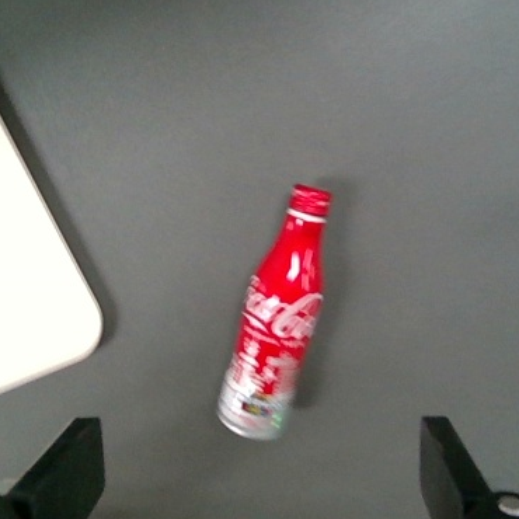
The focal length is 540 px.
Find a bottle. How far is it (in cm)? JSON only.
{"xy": [281, 312], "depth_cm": 36.3}
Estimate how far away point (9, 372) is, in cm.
43.0
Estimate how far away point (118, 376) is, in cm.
43.1
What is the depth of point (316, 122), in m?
0.387
